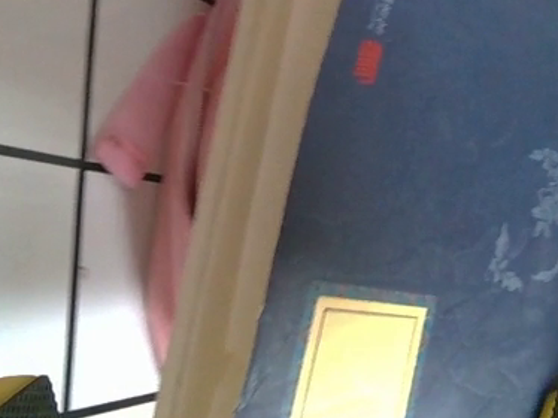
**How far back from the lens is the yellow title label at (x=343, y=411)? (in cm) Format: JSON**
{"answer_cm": 10.8}

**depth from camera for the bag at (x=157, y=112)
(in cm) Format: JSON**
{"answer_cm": 27.5}

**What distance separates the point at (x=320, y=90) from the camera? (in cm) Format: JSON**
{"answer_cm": 9.3}

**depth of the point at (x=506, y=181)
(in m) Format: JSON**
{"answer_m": 0.127}

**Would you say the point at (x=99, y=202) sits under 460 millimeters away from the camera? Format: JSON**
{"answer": true}

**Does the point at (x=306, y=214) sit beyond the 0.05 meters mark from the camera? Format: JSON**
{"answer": true}

